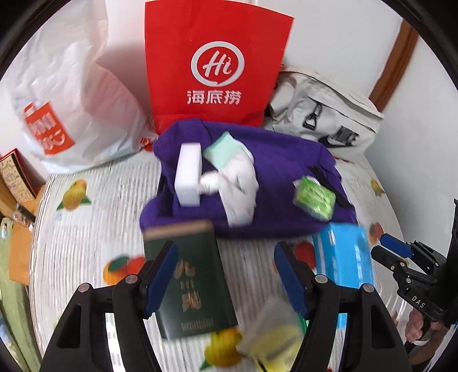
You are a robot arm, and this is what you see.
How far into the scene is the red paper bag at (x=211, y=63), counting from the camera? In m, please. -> 0.214 metres.
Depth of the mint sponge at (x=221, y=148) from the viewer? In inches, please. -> 12.0 inches.
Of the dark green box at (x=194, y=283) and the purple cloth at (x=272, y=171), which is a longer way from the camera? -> The purple cloth.
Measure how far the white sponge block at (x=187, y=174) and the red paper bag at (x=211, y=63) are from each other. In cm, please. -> 18.3 centimetres.
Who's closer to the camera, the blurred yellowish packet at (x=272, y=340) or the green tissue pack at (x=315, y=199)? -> The blurred yellowish packet.
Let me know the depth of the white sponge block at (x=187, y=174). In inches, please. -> 8.8 inches.
